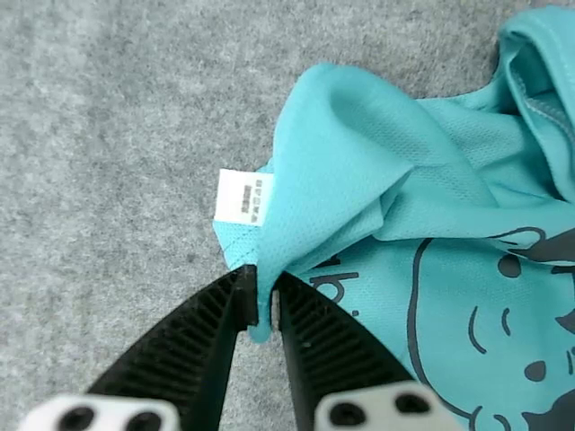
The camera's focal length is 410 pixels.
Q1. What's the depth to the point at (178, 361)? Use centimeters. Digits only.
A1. 8.9

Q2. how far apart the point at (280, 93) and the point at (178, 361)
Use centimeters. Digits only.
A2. 10.1

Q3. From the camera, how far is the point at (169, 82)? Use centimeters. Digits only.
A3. 14.9

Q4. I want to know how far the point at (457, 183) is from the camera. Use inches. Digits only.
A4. 5.3

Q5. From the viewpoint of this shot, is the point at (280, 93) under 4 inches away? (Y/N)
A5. N

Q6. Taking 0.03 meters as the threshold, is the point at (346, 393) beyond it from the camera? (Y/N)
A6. Y

